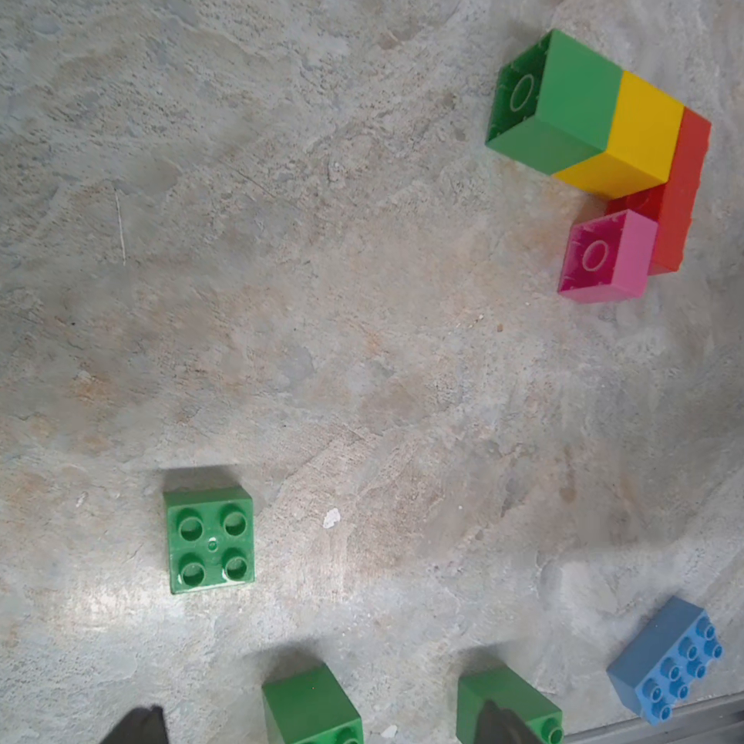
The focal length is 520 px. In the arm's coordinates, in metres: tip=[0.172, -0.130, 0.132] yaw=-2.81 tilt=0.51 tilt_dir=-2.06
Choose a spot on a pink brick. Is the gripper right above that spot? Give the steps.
Pink brick: pixel (607, 255)
Where the gripper would land: (215, 545)
Error right in the picture: about 0.180 m
Error up in the picture: about 0.107 m
Picture right, in the arm's axes = (cos(yaw), sin(yaw)) = (cos(-2.81), sin(-2.81)) = (-0.946, -0.326)
Picture up, in the arm's axes = (-sin(yaw), cos(yaw)) = (0.326, -0.946)
Move = error right * picture right + error up * picture up = 0.180 * (-0.946, -0.326) + 0.107 * (0.326, -0.946) = (-0.135, -0.160) m
Goal = tip + move = (0.172, -0.130) + (-0.135, -0.160) = (0.037, -0.290) m
Distance to move = sqrt((-0.135)^2 + (-0.160)^2) = 0.209 m
Lined up (within 0.02 m)? 0.209 >= 0.02, so no
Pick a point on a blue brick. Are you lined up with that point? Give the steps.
Blue brick: pixel (669, 654)
Where the gripper would land: (215, 545)
Error right in the picture: about 0.258 m
Error up in the picture: about -0.094 m
Picture right, in the arm's axes = (cos(yaw), sin(yaw)) = (cos(-2.81), sin(-2.81)) = (-0.946, -0.326)
Picture up, in the arm's axes = (-sin(yaw), cos(yaw)) = (0.326, -0.946)
Move = error right * picture right + error up * picture up = 0.258 * (-0.946, -0.326) + (-0.094) * (0.326, -0.946) = (-0.275, 0.005) m
Goal = tip + move = (0.172, -0.130) + (-0.275, 0.005) = (-0.103, -0.125) m
Distance to move = sqrt((-0.275)^2 + 0.005^2) = 0.275 m
Lined up (within 0.02 m)? 0.275 >= 0.02, so no
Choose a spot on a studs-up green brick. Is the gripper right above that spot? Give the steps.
Studs-up green brick: pixel (314, 728)
Where the gripper would land: (215, 545)
Error right in the picture: about 0.035 m
Error up in the picture: about -0.070 m
Picture right, in the arm's axes = (cos(yaw), sin(yaw)) = (cos(-2.81), sin(-2.81)) = (-0.946, -0.326)
Picture up, in the arm's axes = (-sin(yaw), cos(yaw)) = (0.326, -0.946)
Move = error right * picture right + error up * picture up = 0.035 * (-0.946, -0.326) + (-0.070) * (0.326, -0.946) = (-0.056, 0.055) m
Goal = tip + move = (0.172, -0.130) + (-0.056, 0.055) = (0.116, -0.075) m
Distance to move = sqrt((-0.056)^2 + 0.055^2) = 0.078 m
Lined up (within 0.02 m)? 0.078 >= 0.02, so no
